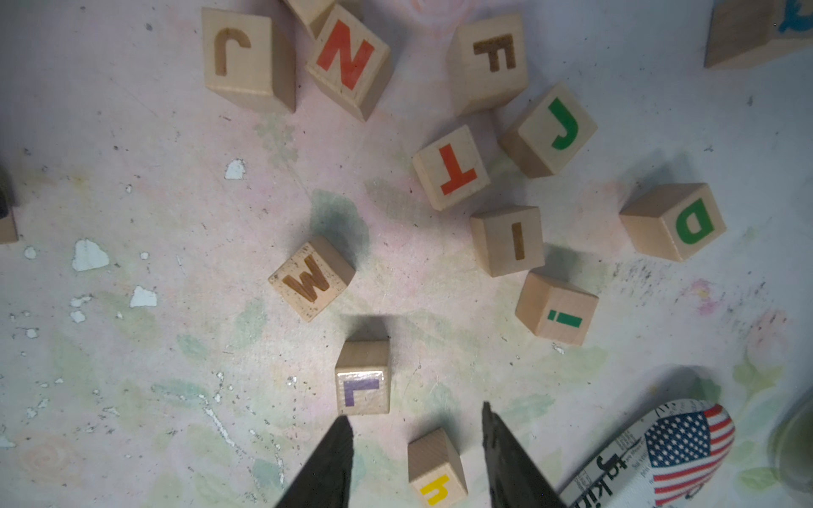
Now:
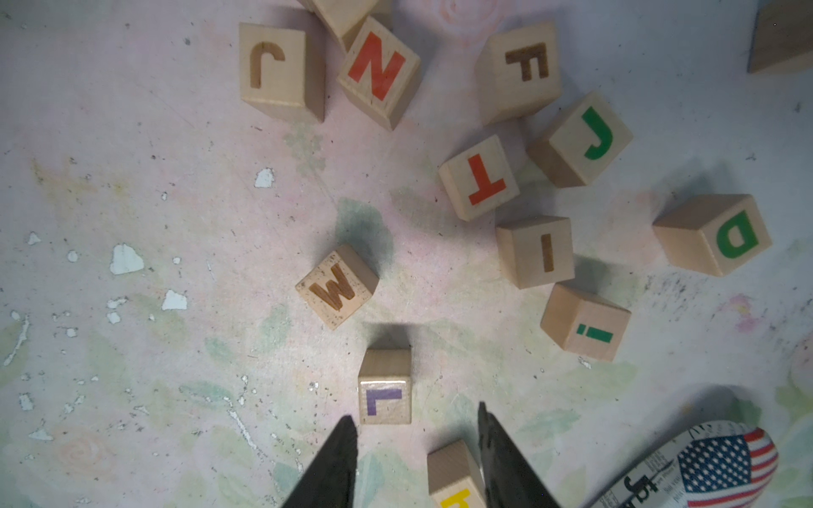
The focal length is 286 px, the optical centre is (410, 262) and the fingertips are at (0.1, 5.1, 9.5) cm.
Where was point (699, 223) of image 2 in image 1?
[660, 211]
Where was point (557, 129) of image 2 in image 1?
[525, 120]
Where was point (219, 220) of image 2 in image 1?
[189, 213]
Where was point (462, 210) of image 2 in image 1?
[435, 200]
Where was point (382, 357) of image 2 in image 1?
[359, 349]
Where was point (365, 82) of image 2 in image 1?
[334, 71]
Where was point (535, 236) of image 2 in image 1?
[506, 225]
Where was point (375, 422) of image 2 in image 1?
[353, 413]
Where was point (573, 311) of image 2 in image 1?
[544, 298]
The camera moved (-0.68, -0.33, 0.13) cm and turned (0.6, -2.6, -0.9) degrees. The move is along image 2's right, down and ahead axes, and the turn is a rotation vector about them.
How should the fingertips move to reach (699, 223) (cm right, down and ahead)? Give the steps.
In image 1: (660, 211)
Lens distortion: small
Corrected for the turn = (660, 211) rotated by (-0.6, 2.6, 0.9) degrees = (684, 216)
Parallax in x = 684 - 699 = -15 px
Pixels from centre = 684 - 410 = 274 px
Depth = (focal length * move right - pixels from centre * move ahead) / parallax = (286 * (-0.68) - 274 * 0.13) / (-15) = (-194.48 - 35.62) / (-15) = -230.1 / (-15) = 15.3 cm
Right of the camera = (x - centre x) * depth / focal length = (699 - 410) * 15.3 / 286 = 15.5 cm
Down from the camera = (y - centre y) * depth / focal length = (223 - 262) * 15.3 / 286 = -2.1 cm
Offset = (right, down, depth) - fingertips = (15.5, -2.1, 15.3) - (0.1, 5.1, 9.5) = (15.4, -7.2, 5.8) cm
Would the fingertips close on that exact spot? no
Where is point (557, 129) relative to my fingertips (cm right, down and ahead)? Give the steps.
In image 1: (525, 120)
Lens distortion: small
Corrected for the turn = (525, 120) rotated by (-0.6, 2.6, 0.9) degrees = (542, 123)
Parallax in x = 542 - 557 = -15 px
Pixels from centre = 542 - 410 = 132 px
Depth = (focal length * move right - pixels from centre * move ahead) / parallax = (286 * (-0.68) - 132 * 0.13) / (-15) = (-194.48 - 17.16) / (-15) = -211.64 / (-15) = 14.1 cm
Right of the camera ~ 7.2 cm
Down from the camera ~ -6.1 cm
Offset = (right, down, depth) - fingertips = (7.2, -6.1, 14.1) - (0.1, 5.1, 9.5) = (7.1, -11.2, 4.6) cm
Would the fingertips close on that exact spot? no
